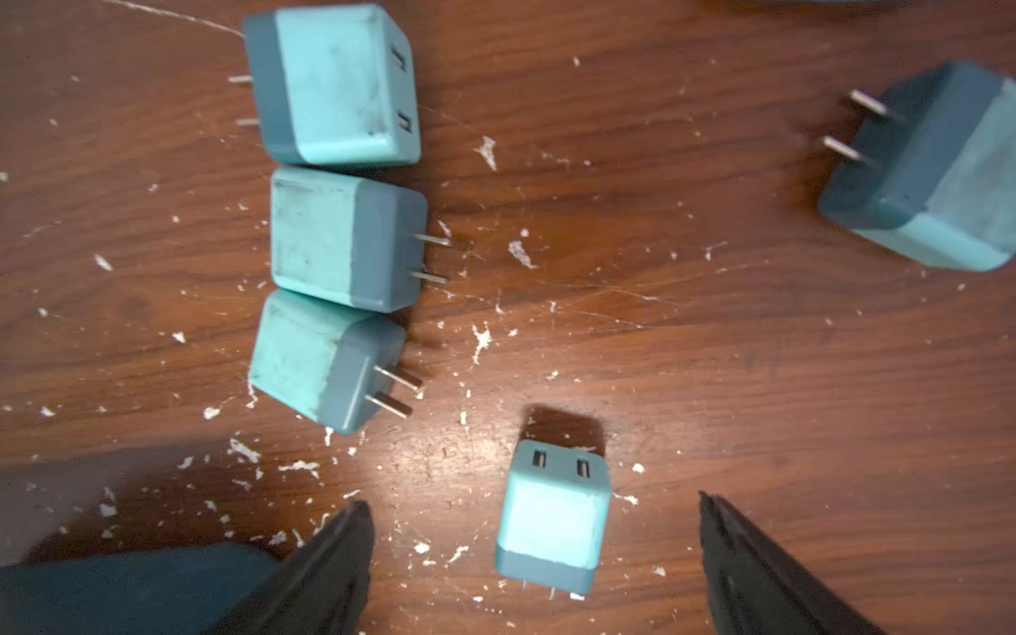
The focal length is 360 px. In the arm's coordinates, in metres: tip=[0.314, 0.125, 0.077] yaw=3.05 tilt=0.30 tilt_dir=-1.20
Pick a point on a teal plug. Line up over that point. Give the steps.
Teal plug: pixel (559, 479)
Where the gripper would land: (540, 412)
Offset right in the image ≈ 0.009 m
Offset up in the image ≈ -0.014 m
Image right, in the arm's axes = (cos(yaw), sin(yaw)) = (cos(3.05), sin(3.05)) = (-0.996, 0.091)
Image up, in the arm's axes = (-sin(yaw), cos(yaw)) = (-0.091, -0.996)
Move = offset right × image right + offset up × image up = 0.009 × (-0.996, 0.091) + (-0.014) × (-0.091, -0.996) = (-0.008, 0.015) m
Target = tip + move = (0.314, 0.125) + (-0.008, 0.015) = (0.306, 0.140) m
Length of the move = √((-0.008)² + 0.015²) = 0.017 m
Lined up before the move (within 0.02 m)? 0.017 < 0.02, so yes
